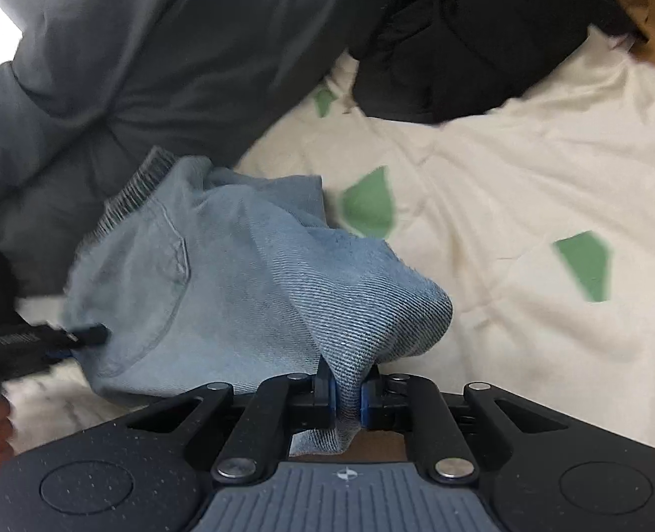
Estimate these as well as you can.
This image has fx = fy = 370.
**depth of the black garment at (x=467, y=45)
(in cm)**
That's 30.1 cm.

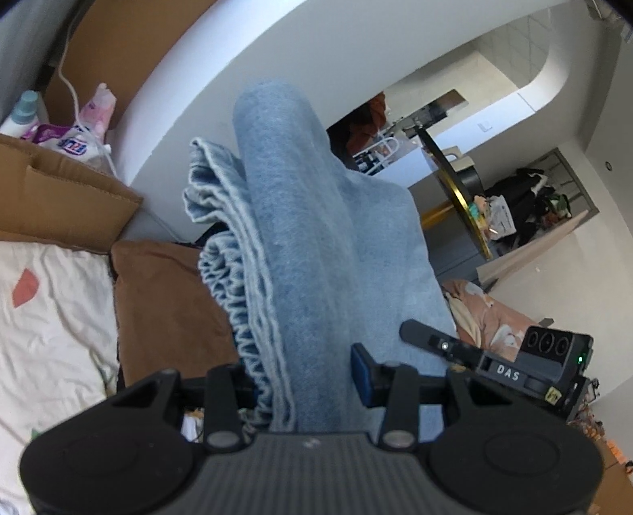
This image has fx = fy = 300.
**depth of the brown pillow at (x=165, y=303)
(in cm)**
That's 47.4 cm.

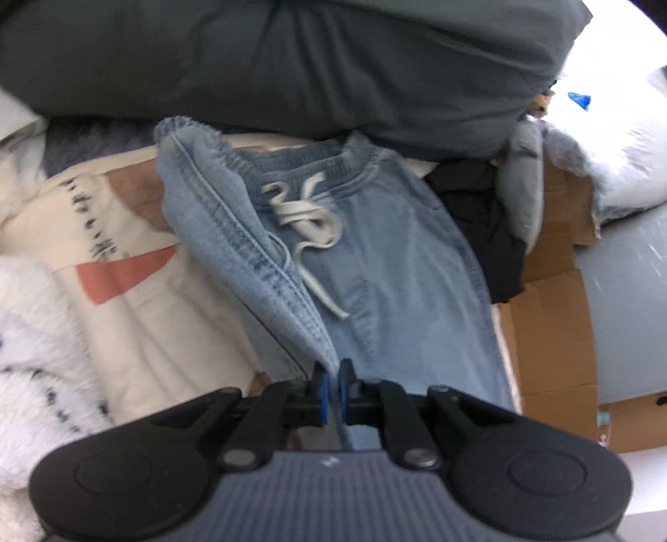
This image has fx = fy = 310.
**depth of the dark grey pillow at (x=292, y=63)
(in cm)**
That's 26.2 cm.

